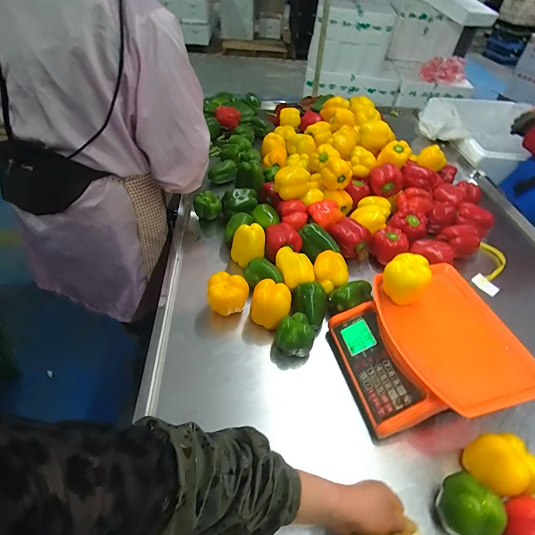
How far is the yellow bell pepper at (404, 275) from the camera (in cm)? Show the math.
Edges: (407, 252), (407, 304)
Actual size: about 9.9 cm
Size in the image = 304 - 252 = 52 px
Focal length: about 320 px
Depth = focal length * actual size / size in the image = 320 * 9.9 / 52 = 60.9 cm
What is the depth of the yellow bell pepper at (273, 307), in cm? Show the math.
Edges: (269, 278), (269, 330)
Actual size: about 11.1 cm
Size in the image = 330 - 278 = 52 px
Depth = focal length * actual size / size in the image = 320 * 11.1 / 52 = 68.3 cm
